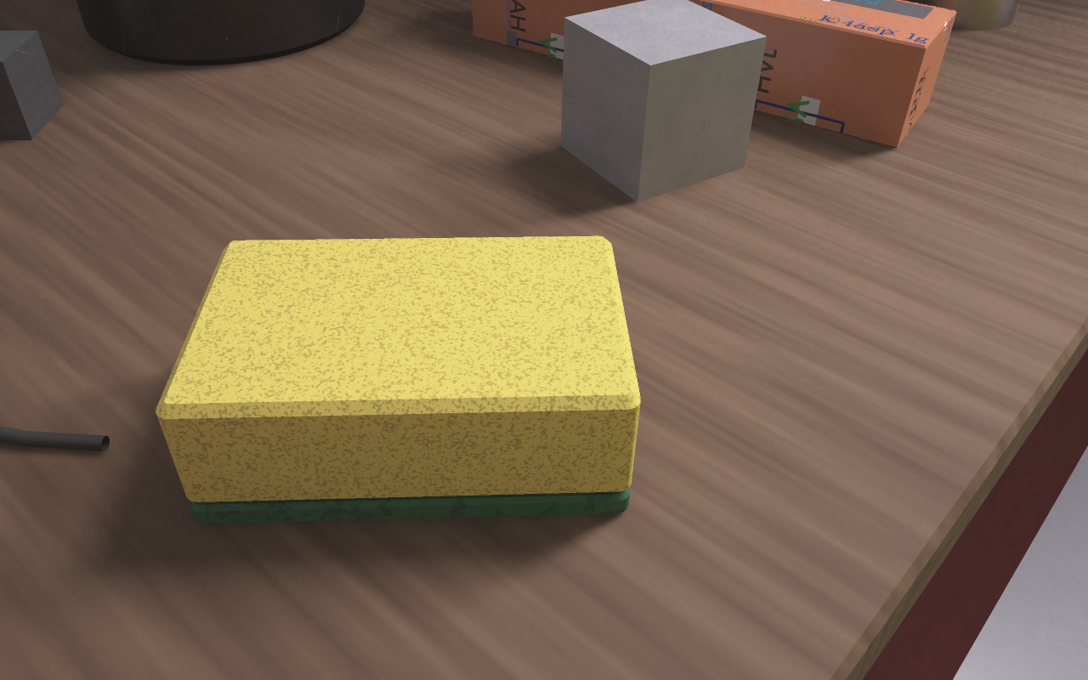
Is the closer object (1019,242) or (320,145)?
(1019,242)

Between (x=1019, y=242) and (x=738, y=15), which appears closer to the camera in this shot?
(x=1019, y=242)

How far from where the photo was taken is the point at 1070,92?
36.5 cm

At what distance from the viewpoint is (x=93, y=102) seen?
1.130 feet

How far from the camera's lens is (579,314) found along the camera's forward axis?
0.19m

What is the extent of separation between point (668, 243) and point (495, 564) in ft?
0.42

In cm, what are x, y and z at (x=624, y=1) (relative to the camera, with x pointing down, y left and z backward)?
(-13.4, -3.2, -35.1)

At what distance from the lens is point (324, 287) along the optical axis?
0.20m

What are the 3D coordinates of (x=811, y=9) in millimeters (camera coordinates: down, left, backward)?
(-121, -98, -326)

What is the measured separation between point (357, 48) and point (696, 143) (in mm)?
177

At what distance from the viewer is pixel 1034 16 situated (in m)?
0.43

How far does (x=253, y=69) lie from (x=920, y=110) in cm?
26.9

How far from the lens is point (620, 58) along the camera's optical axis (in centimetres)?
27.4

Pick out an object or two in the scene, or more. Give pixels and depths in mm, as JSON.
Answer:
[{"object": "sponge", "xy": [405, 382], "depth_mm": 172}]

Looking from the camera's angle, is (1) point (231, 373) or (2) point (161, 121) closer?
(1) point (231, 373)

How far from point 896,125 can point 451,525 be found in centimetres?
22.8

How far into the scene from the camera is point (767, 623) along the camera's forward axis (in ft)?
0.56

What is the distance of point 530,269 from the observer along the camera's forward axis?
0.662 feet
